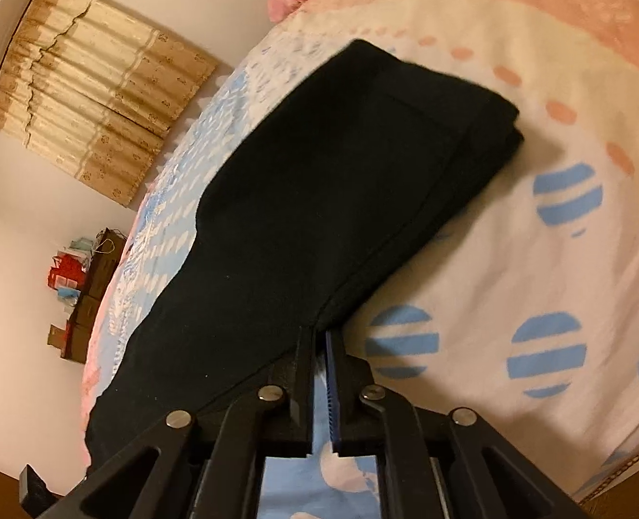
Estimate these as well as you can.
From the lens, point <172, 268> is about 31.0 cm away.
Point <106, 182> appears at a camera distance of 202.6 cm.
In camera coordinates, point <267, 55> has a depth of 56.5 cm.
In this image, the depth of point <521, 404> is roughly 7.3 cm.
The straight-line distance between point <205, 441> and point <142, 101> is 246.7 cm.
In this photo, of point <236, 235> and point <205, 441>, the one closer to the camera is point <205, 441>.
